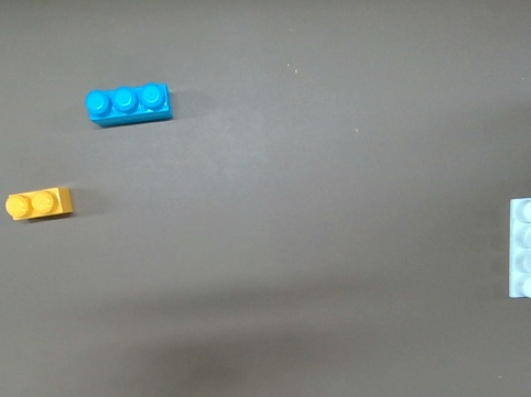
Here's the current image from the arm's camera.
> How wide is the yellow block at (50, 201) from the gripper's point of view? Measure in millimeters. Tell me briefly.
Roughly 32 millimeters.
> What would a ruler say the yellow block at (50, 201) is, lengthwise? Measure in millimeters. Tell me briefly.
Estimated 74 millimeters.
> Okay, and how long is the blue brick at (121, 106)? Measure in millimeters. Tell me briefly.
I'd say 92 millimeters.
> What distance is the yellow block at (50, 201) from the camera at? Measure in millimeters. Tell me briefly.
500 millimeters from the camera.
